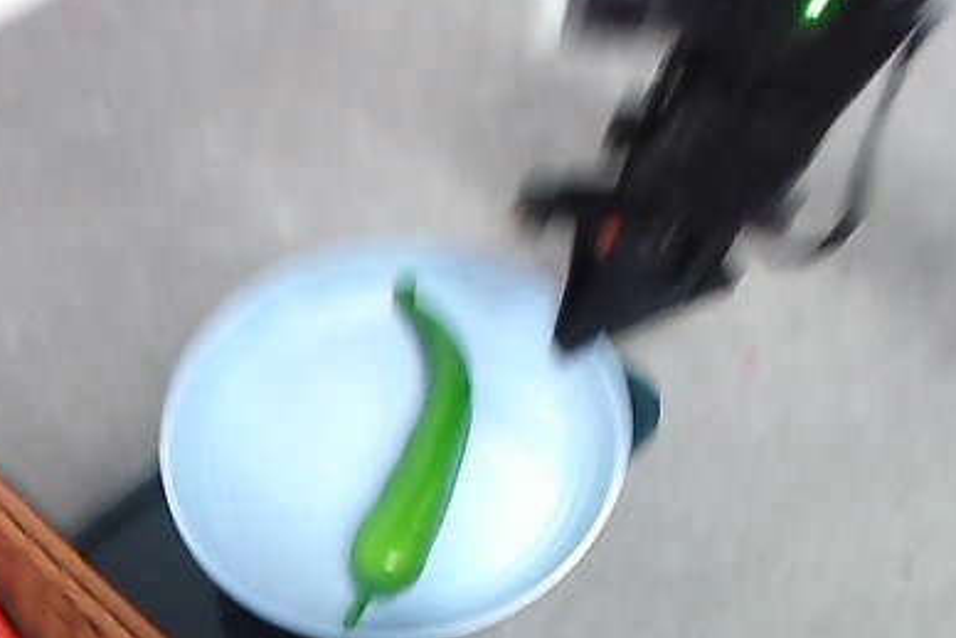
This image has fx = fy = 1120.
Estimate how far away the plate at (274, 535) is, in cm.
49.3
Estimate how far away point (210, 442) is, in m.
0.498
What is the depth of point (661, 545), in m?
0.511
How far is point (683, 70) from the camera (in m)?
0.358
